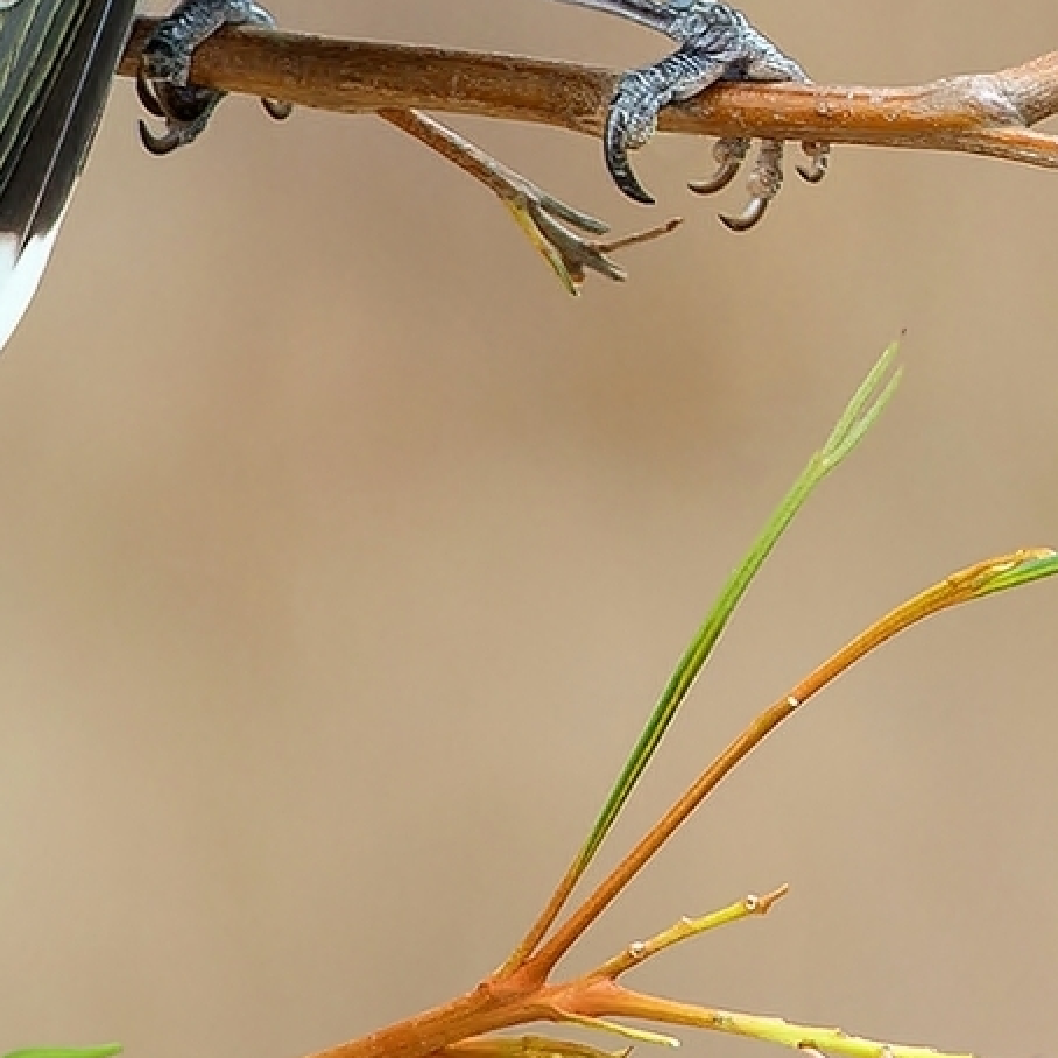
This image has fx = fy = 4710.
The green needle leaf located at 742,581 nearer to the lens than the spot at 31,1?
Yes.
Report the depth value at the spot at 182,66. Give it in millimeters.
718
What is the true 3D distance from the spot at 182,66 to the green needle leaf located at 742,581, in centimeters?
23.7
